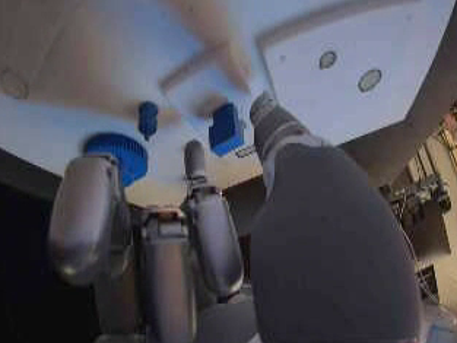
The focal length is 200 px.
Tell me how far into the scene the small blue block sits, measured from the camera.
0.130 m or so.
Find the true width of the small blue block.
That'd be about 0.024 m.
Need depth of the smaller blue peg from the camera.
That's 0.124 m.
